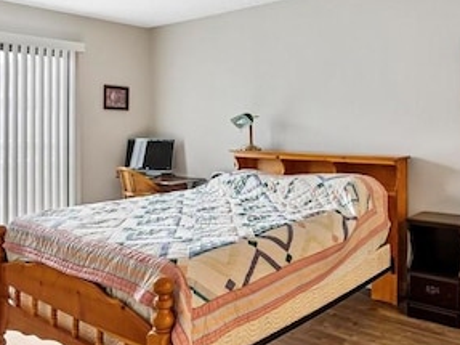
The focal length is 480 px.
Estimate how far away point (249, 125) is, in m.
4.691
